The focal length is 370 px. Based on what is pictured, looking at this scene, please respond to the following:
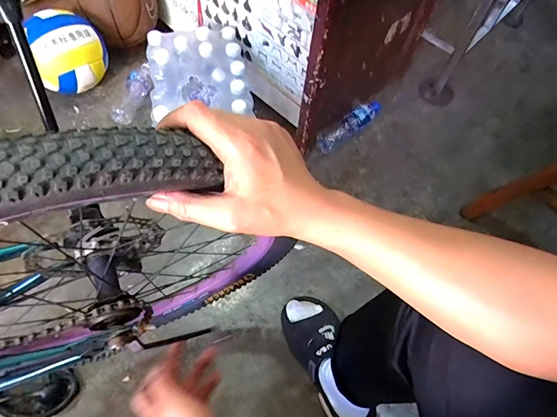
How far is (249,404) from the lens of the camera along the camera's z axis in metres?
0.74

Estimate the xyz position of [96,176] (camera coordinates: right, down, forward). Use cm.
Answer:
(-11.4, -2.0, 23.3)

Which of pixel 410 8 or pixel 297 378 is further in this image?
pixel 410 8

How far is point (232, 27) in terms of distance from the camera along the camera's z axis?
94.7 cm

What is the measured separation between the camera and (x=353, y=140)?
42.06 inches

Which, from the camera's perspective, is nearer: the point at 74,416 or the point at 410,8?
the point at 74,416

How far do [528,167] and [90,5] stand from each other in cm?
127.1

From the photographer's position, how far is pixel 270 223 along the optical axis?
285 millimetres

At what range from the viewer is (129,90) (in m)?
1.06

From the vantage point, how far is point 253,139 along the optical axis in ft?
0.90

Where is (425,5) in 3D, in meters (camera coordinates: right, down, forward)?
(0.367, -0.506, 0.928)

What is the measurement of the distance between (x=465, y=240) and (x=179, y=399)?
0.33 metres

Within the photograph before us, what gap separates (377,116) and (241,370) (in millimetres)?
779

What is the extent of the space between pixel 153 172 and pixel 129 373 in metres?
0.67

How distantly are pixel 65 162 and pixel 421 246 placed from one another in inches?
10.09

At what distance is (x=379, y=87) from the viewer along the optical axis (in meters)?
1.09

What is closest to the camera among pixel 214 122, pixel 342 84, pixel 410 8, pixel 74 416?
pixel 214 122

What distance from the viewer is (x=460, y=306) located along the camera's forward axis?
0.933 ft

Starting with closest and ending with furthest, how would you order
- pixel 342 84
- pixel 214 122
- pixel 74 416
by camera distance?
pixel 214 122
pixel 74 416
pixel 342 84

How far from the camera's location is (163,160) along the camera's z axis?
253 millimetres

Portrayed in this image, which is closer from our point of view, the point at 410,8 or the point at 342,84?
the point at 410,8

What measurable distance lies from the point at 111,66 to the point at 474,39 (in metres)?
1.08

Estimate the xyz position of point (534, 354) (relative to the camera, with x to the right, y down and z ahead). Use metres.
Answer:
(0.186, 0.106, 0.270)
